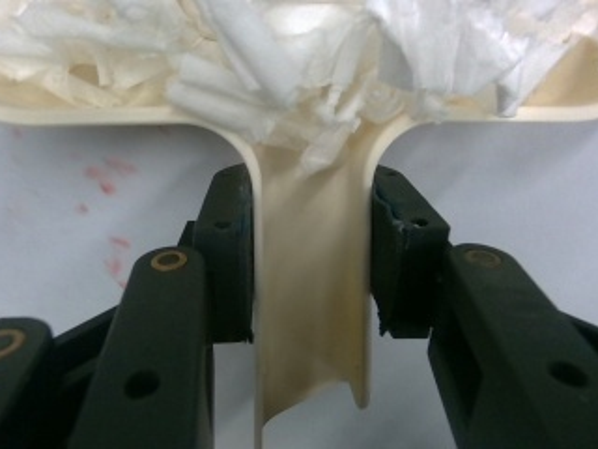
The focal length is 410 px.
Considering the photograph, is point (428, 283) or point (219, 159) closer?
point (428, 283)

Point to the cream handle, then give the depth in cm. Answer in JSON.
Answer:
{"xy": [309, 281], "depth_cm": 9.8}

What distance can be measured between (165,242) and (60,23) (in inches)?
2.25

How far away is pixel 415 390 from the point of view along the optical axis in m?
0.134

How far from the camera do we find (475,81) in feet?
0.249

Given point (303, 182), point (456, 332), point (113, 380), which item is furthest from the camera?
point (303, 182)

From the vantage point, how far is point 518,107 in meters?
0.082

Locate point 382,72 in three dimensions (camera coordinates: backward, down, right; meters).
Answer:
(-0.077, -0.029, 0.016)

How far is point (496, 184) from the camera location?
0.117 metres

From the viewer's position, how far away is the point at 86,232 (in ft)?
0.357

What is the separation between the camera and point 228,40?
72 millimetres

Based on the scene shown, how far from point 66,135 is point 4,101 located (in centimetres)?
2.5

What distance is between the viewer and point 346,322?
0.099m

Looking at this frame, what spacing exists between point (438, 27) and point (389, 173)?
3.0cm

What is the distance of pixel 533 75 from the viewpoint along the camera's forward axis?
0.079m

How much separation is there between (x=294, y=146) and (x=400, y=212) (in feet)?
0.088

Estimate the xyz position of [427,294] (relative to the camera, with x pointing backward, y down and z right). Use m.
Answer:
(-0.076, 0.013, 0.024)

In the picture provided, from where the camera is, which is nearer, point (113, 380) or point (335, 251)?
point (113, 380)
